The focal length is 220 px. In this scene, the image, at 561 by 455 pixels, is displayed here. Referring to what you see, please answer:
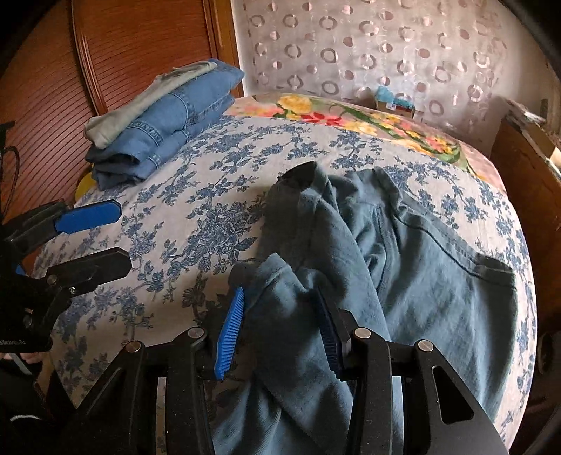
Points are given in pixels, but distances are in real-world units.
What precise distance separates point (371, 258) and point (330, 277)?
0.051m

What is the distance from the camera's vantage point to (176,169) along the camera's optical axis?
0.897 ft

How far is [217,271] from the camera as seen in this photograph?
0.568 ft

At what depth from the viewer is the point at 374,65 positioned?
46.65 inches

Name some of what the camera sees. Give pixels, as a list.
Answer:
- ribbed wooden panel (115, 45)

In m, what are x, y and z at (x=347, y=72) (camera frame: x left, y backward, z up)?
(-0.550, -1.328, 1.354)

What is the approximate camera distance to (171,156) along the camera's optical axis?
0.964ft

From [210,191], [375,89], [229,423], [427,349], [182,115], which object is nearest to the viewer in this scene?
[427,349]

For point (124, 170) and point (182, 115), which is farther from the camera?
point (182, 115)

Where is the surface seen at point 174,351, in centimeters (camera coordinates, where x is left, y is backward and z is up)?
(3.7, -6.5, -3.9)

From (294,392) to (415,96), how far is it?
195.9cm

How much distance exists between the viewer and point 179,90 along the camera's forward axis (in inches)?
10.65

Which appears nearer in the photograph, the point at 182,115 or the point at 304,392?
the point at 304,392

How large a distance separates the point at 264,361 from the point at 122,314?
0.133m

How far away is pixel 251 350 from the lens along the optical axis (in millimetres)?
133

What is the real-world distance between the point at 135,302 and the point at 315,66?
1.988 m

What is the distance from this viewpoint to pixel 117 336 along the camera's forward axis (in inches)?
5.35

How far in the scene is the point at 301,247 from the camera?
162mm
